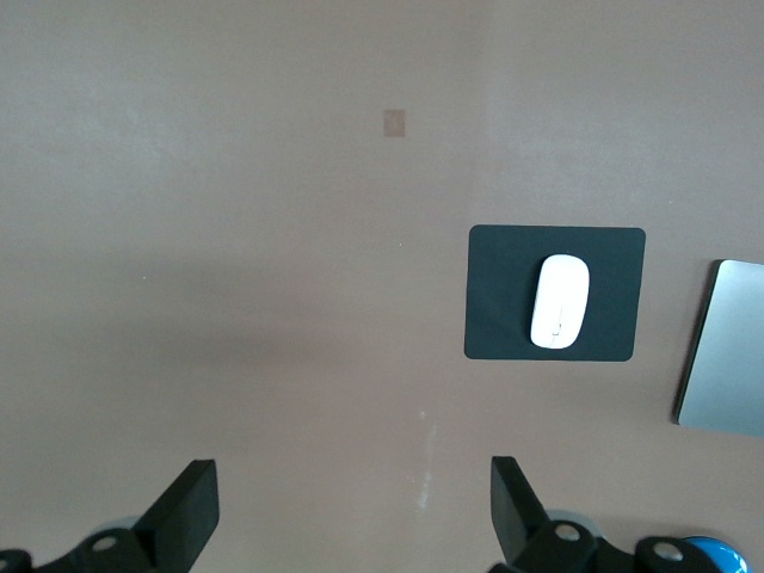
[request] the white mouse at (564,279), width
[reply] About 0.057 meters across.
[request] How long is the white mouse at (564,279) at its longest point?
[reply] I'd put the white mouse at (564,279) at 0.110 meters.
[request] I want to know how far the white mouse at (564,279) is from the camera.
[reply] Around 0.531 meters.
